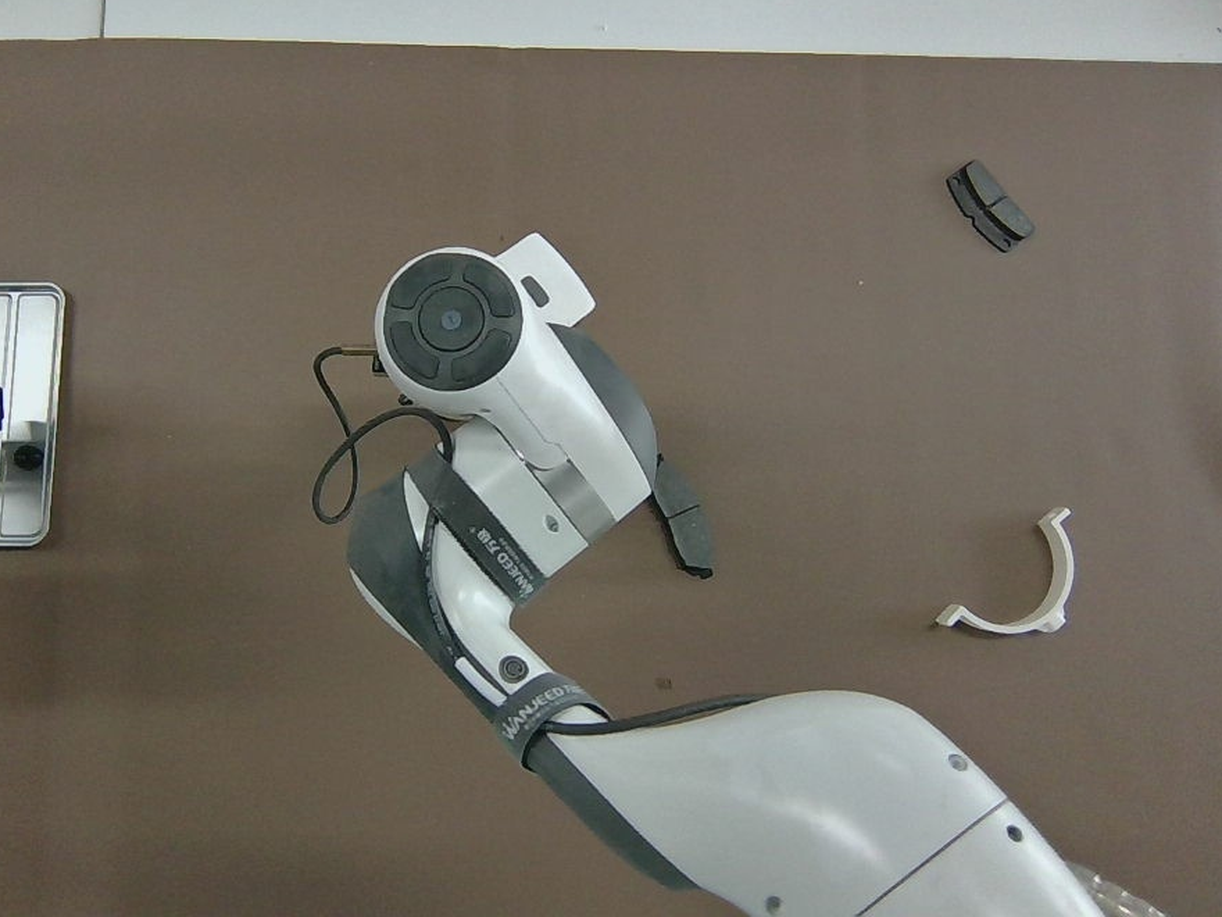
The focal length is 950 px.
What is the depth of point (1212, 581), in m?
0.859
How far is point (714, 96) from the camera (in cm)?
92.7
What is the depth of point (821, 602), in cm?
85.9
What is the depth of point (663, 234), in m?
0.900
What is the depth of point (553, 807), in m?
0.831
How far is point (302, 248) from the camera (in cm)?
89.8
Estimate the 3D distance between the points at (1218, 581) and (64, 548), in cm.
104.0
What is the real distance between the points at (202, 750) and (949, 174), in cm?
87.7
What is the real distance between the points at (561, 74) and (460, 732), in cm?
62.8
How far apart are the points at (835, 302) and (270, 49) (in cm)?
59.6
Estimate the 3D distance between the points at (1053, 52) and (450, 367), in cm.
81.1
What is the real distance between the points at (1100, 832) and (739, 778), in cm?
65.1
